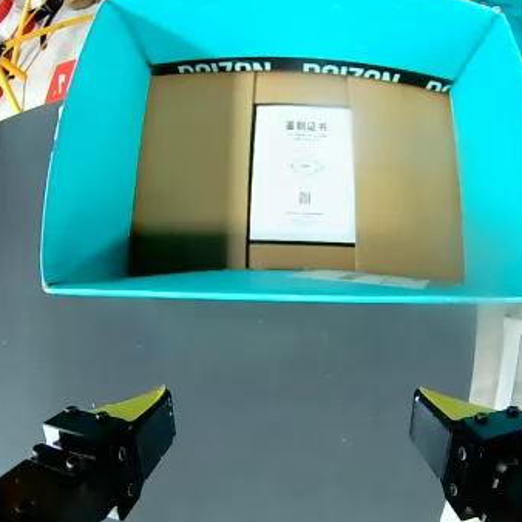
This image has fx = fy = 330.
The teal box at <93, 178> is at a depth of 9.9 inches.
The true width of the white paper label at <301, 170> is 4.5 inches.
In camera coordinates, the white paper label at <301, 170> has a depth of 13.7 inches.
